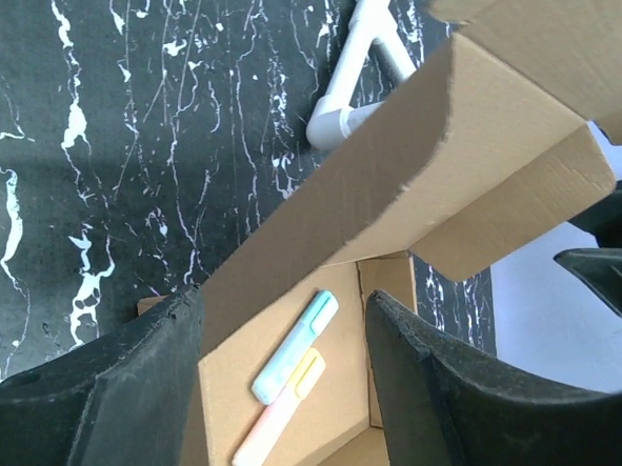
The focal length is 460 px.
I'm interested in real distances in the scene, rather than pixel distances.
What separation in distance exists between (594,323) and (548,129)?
0.579 m

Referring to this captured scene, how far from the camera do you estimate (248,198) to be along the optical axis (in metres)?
0.372

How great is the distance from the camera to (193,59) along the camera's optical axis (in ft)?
1.108

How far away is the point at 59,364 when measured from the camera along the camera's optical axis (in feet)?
0.265

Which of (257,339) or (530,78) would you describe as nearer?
(530,78)

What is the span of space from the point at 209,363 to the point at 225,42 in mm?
252

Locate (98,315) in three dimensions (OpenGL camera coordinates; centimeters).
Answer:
(-12.8, -4.9, -26.6)

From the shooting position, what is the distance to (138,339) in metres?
0.094

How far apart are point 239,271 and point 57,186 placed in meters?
0.132

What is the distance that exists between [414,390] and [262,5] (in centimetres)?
39.5

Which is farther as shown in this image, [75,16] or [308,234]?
[75,16]

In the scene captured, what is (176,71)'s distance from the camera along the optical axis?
324 millimetres

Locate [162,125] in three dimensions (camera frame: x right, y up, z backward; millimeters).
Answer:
(-103, 74, -312)

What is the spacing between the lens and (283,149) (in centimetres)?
41.0

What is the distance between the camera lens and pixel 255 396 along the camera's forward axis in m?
0.357

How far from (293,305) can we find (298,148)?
0.145 m

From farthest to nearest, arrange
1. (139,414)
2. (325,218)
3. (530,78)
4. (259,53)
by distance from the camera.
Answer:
(259,53) → (530,78) → (325,218) → (139,414)

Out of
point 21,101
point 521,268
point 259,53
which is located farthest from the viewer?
point 521,268

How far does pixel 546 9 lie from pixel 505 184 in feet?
0.788

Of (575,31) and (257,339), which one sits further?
(257,339)

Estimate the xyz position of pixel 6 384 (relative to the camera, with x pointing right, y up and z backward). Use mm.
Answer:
(-51, -25, -73)

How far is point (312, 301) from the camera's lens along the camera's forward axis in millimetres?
419

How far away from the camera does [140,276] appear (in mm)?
290
